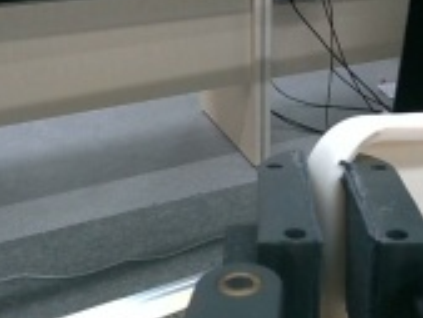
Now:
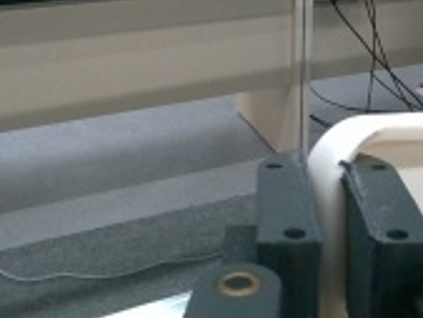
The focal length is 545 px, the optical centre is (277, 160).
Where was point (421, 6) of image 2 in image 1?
[376, 4]
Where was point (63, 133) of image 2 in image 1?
[24, 134]
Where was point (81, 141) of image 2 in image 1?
[42, 141]
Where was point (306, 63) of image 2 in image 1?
[266, 61]
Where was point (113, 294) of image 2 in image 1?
[76, 293]
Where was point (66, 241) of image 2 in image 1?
[27, 242]
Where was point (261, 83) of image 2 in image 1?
[222, 81]
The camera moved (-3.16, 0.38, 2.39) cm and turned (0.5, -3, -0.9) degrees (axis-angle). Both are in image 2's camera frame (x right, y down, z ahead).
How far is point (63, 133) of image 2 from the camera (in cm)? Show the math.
Same point in image 1: (24, 134)
Lens distortion: small
Without the rotation = (24, 134) rotated by (-0.5, 3, 0.9) degrees = (58, 136)
Disparity in x = 58 - 63 = -5 px, too small to triangulate
Depth by eye: about 218.0 cm
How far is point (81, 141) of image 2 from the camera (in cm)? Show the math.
Same point in image 1: (42, 141)
Lens distortion: small
Without the rotation = (42, 141) rotated by (-0.5, 3, 0.9) degrees = (75, 143)
Disparity in x = 75 - 81 = -6 px, too small to triangulate
Depth by eye: about 212.5 cm
